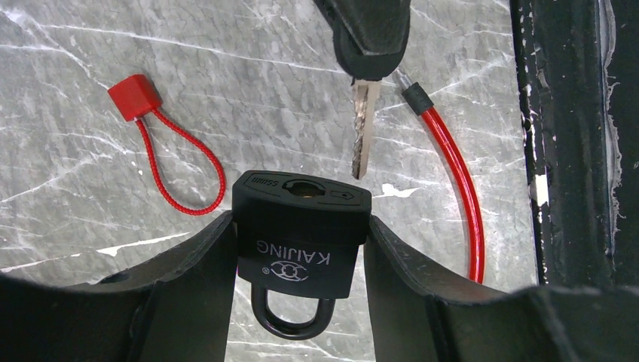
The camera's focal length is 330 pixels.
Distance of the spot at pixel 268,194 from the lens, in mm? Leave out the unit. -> 128
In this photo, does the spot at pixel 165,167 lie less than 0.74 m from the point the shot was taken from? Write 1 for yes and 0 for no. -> 1
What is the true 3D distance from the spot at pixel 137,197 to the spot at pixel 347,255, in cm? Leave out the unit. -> 27.0
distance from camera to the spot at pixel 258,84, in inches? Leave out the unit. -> 11.7
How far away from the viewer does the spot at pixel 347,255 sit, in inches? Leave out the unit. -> 5.2
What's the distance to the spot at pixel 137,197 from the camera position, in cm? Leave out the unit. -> 32.1
